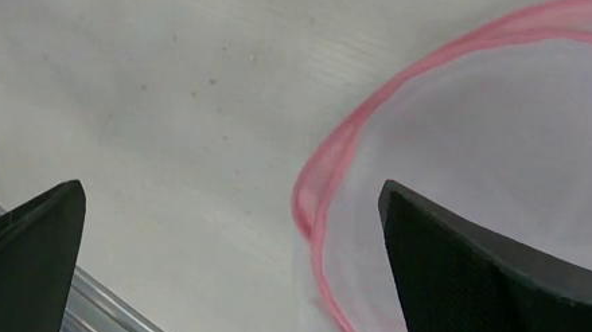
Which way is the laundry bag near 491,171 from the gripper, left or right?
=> right
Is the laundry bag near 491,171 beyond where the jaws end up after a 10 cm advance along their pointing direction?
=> no
